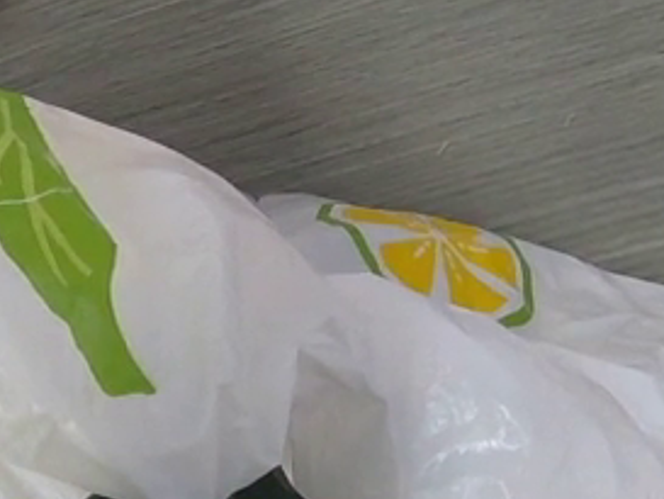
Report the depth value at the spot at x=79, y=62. 13.3 inches
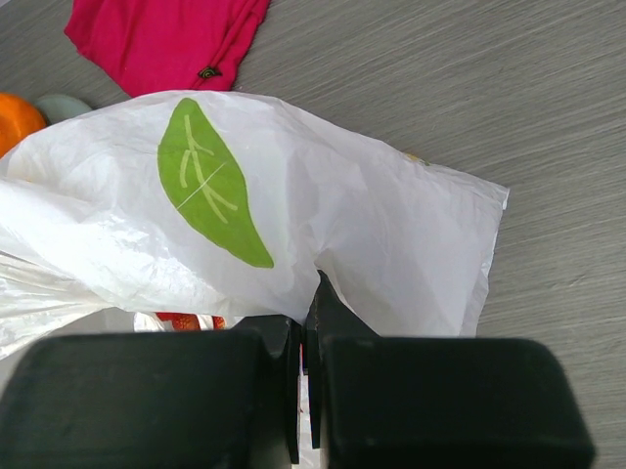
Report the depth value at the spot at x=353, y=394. 1.2 inches
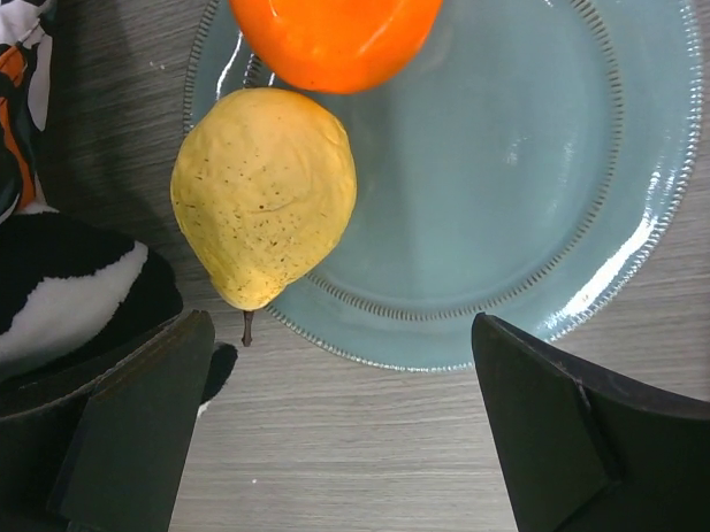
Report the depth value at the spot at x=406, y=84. 7.9 inches
